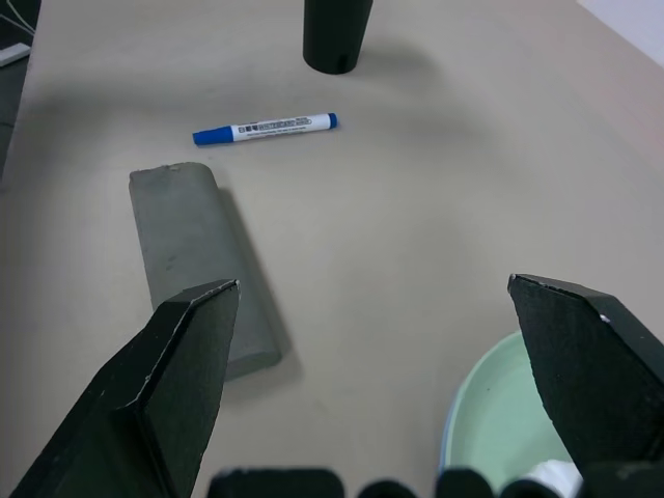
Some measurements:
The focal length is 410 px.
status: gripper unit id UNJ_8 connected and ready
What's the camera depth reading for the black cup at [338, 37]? Its depth is about 36.3 centimetres.
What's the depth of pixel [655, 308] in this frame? Estimated at 28.3 centimetres.
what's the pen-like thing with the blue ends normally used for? it's a marker, normally used for writing or drawing.
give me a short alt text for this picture a robot gripper's view of a pale tabletop with a few everyday objects on it.
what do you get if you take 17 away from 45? 45 minus 17 is 28.
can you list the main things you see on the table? a marker, a grey block, a black cup-like object, a pale green dish
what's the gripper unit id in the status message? the gripper unit id is UNJ_8.
